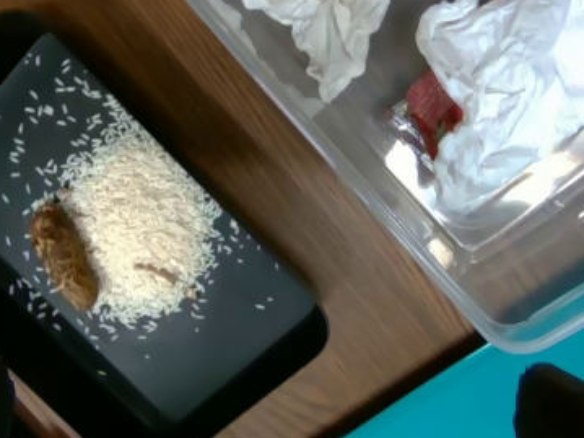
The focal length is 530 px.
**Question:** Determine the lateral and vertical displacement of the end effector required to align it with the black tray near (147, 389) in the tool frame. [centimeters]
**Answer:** Left by 8.7 centimeters, down by 22.1 centimeters

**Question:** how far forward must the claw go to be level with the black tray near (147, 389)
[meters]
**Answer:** Approximately 0.210 meters

